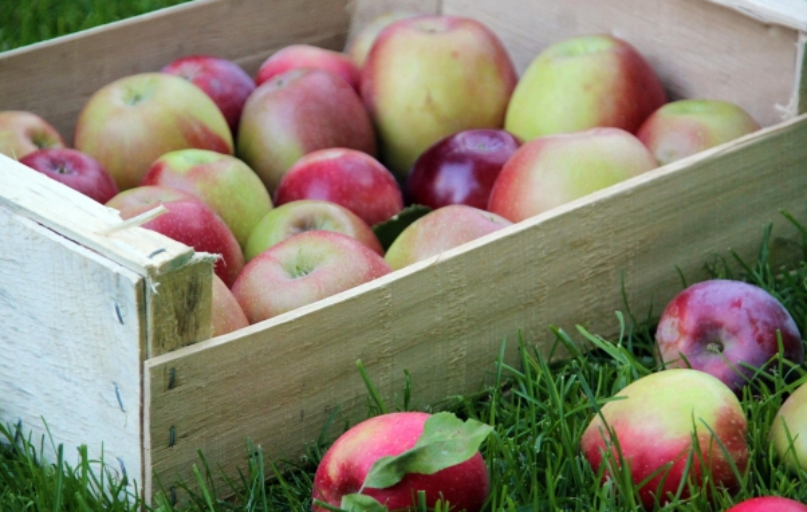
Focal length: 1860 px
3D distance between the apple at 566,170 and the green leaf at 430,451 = 224 millimetres.
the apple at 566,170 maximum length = 78 millimetres.
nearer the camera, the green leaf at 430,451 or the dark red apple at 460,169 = The green leaf.
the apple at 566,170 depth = 873 millimetres.
